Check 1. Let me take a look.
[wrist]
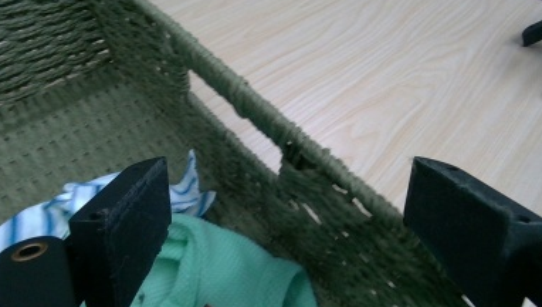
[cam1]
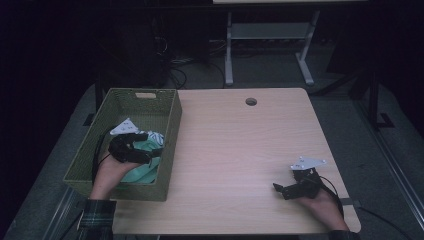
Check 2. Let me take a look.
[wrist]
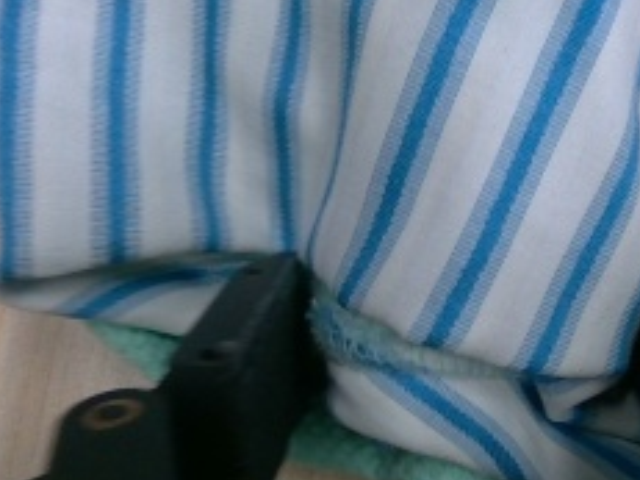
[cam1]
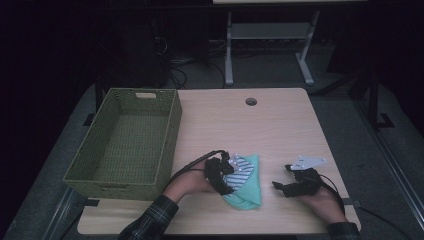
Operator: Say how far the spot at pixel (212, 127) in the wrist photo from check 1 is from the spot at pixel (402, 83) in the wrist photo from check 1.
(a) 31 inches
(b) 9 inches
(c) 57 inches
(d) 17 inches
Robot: (b)
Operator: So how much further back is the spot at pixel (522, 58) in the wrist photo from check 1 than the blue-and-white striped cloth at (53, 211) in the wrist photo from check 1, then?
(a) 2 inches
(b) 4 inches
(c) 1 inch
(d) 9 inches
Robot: (d)
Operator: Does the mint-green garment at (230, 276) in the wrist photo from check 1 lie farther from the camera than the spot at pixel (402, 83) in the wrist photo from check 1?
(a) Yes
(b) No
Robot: (b)
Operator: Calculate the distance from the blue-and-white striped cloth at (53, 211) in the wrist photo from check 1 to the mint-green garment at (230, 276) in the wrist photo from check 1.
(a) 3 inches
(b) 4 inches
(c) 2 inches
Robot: (b)
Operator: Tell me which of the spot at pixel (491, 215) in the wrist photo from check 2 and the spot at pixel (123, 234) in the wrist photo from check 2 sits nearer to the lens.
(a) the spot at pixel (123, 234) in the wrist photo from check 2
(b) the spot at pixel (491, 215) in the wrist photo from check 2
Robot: (b)
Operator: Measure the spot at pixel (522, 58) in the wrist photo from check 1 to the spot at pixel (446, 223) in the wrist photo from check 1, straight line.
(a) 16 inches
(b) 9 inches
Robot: (a)
